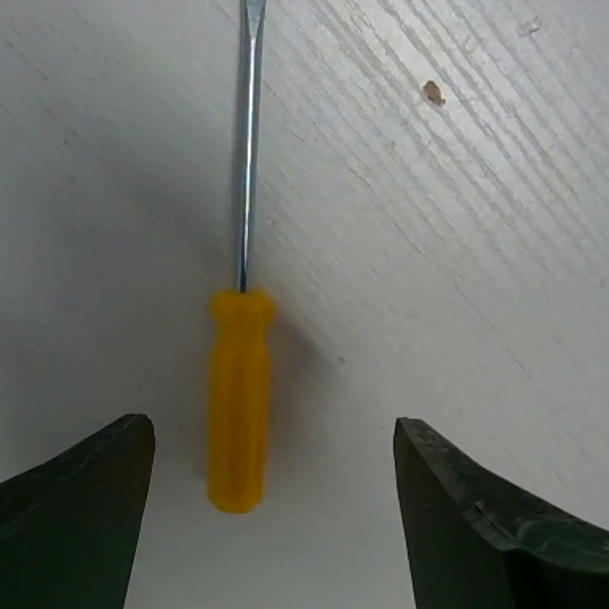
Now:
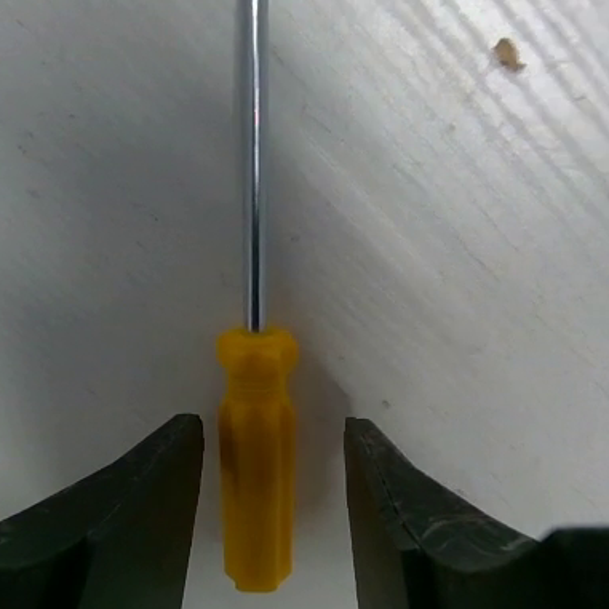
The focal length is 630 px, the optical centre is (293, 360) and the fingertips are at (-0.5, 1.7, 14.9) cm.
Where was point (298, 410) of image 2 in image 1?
[273, 359]
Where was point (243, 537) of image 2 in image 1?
[225, 465]
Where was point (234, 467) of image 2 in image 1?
[220, 404]
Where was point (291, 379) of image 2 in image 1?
[269, 332]
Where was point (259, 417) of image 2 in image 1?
[244, 362]
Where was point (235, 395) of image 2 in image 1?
[225, 342]
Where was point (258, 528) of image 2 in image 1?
[237, 456]
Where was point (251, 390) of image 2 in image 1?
[238, 338]
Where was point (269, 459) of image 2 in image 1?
[249, 398]
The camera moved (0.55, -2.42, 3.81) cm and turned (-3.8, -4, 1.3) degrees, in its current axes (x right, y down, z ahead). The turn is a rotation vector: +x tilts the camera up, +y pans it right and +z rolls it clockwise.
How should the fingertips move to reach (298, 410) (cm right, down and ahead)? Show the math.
Same point in image 1: (273, 359)
Lens distortion: small
Without the rotation = (273, 359) rotated by (3.8, 4, -1.3) degrees = (317, 317)
Parallax in y = 317 - 410 = -93 px
Pixels from centre = 317 - 360 = -43 px
Depth = (focal length * move down - pixels from centre * move ahead) / parallax = (630 * (-2.42) - (-43) * 3.81) / (-93) = (-1524.6 - (-163.83)) / (-93) = -1360.77 / (-93) = 14.6 cm
Right of the camera = (x - centre x) * depth / focal length = (298 - 293) * 14.6 / 630 = 0.1 cm
Down from the camera = (y - centre y) * depth / focal length = (410 - 360) * 14.6 / 630 = 1.2 cm
Offset = (right, down, depth) - fingertips = (0.1, 1.2, 14.6) - (-0.5, 1.7, 14.9) = (0.6, -0.5, -0.3) cm
Is that point where the fingertips would close? yes
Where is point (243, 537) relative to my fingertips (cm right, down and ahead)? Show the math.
Same point in image 1: (225, 465)
Lens distortion: small
Without the rotation = (225, 465) rotated by (3.8, 4, -1.3) degrees = (272, 423)
Parallax in y = 423 - 537 = -114 px
Pixels from centre = 423 - 360 = 63 px
Depth = (focal length * move down - pixels from centre * move ahead) / parallax = (630 * (-2.42) - 63 * 3.81) / (-114) = (-1524.6 - 240.03) / (-114) = -1764.63 / (-114) = 15.5 cm
Right of the camera = (x - centre x) * depth / focal length = (243 - 293) * 15.5 / 630 = -1.2 cm
Down from the camera = (y - centre y) * depth / focal length = (537 - 360) * 15.5 / 630 = 4.4 cm
Offset = (right, down, depth) - fingertips = (-1.2, 4.4, 15.5) - (-0.5, 1.7, 14.9) = (-0.7, 2.7, 0.6) cm
Is that point where the fingertips would close? no
